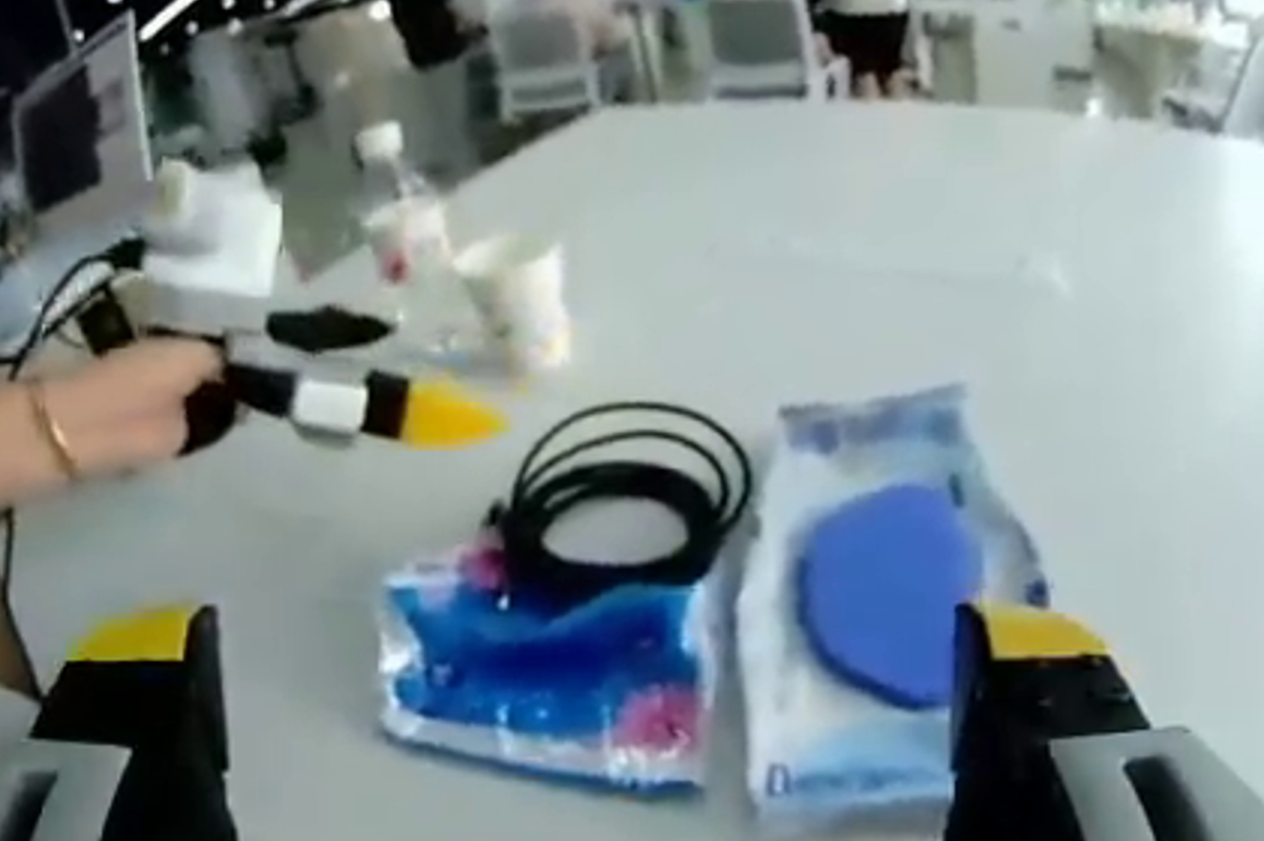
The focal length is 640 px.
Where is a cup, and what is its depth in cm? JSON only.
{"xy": [514, 274], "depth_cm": 39.1}
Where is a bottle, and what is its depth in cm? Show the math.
Location: (400, 211)
Edge pixels: (371, 247), (446, 223)
Apparent span = √((446 − 371)² + (247 − 223)²) = 79 px
Physical span ≈ 5.7 cm
Distance from the camera = focal length × physical span ÷ apparent span = 640 × 5.7 ÷ 79 = 46.2 cm
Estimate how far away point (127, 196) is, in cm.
57.1
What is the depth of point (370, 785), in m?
0.195
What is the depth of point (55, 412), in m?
0.196
